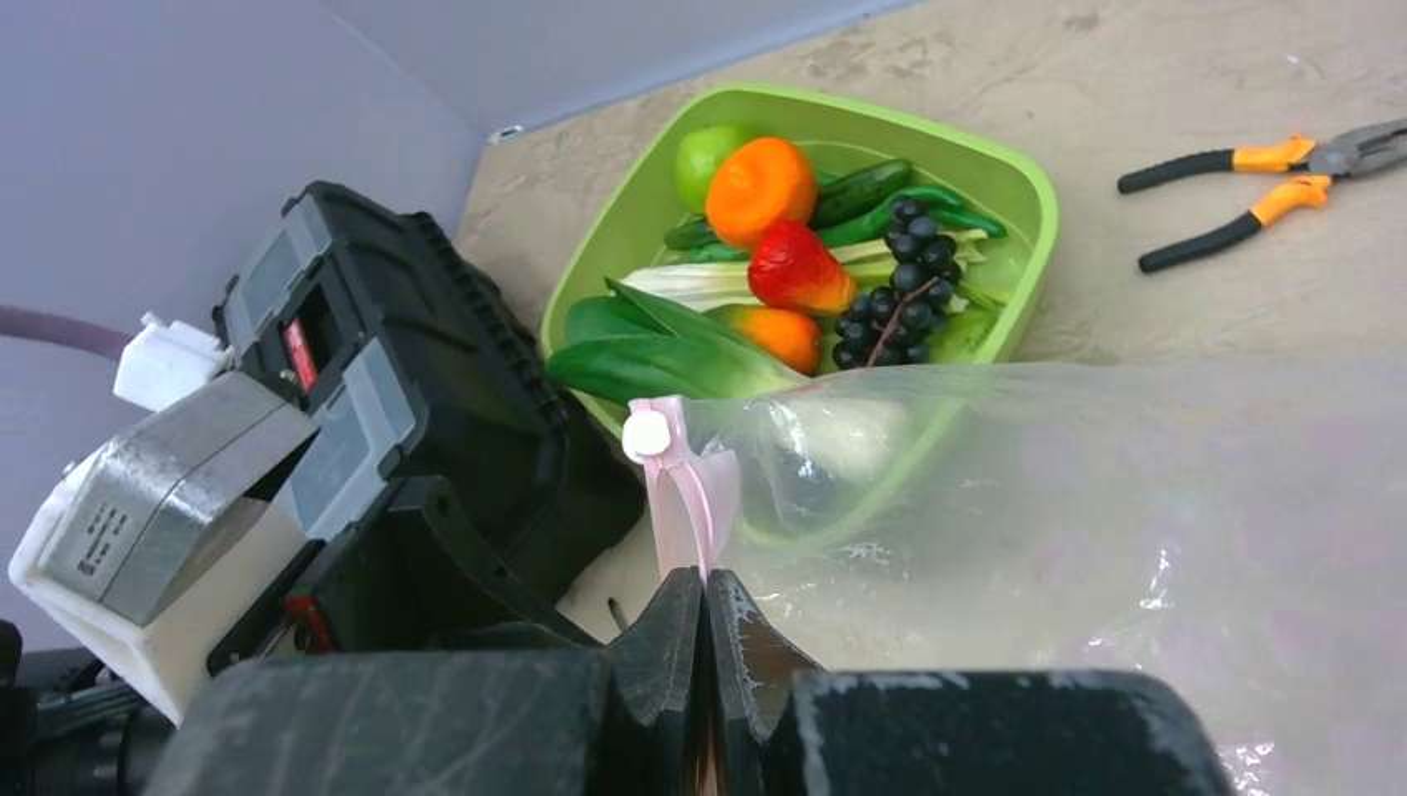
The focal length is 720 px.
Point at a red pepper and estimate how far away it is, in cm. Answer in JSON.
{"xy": [798, 277], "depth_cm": 47.7}
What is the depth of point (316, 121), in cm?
77.8
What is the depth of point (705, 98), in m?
0.59
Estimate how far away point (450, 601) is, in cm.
23.3
